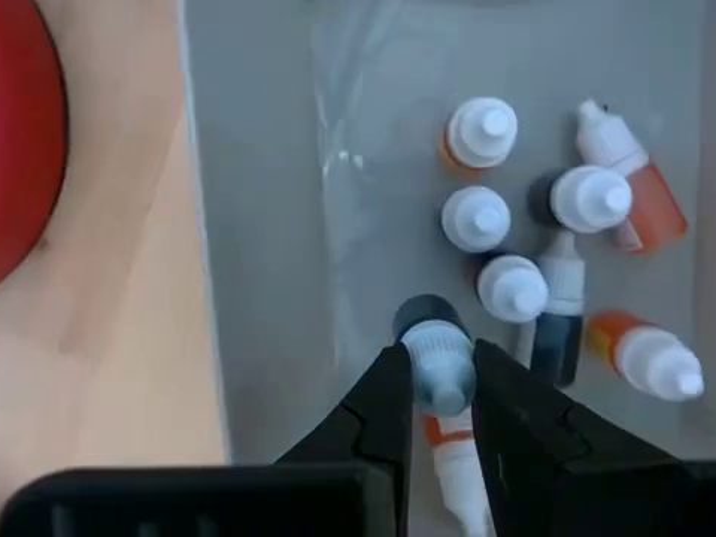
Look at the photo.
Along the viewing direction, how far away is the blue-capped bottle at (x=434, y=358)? 9.4 centimeters.
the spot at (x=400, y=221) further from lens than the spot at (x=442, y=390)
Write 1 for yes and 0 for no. 1
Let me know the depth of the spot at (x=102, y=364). 18.3 centimeters.
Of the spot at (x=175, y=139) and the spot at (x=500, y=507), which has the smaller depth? The spot at (x=500, y=507).
